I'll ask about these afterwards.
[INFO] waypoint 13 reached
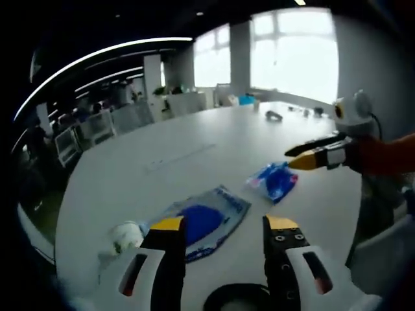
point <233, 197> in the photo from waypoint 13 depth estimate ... 0.29 m
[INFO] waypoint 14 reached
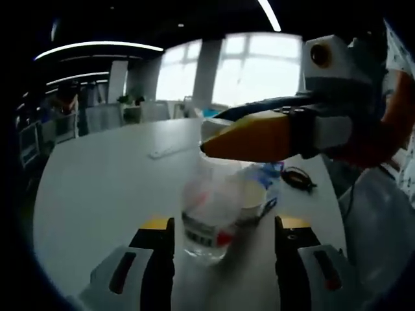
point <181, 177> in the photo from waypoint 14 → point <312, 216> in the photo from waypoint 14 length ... 0.34 m
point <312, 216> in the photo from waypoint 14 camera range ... 0.25 m
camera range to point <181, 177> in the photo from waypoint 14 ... 0.34 m
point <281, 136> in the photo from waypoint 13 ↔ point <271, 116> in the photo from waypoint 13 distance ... 0.39 m
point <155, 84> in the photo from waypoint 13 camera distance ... 4.26 m
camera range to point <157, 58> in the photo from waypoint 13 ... 3.85 m
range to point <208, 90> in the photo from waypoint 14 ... 2.85 m
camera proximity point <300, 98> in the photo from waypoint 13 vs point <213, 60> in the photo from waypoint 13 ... Point <300, 98> in the photo from waypoint 13
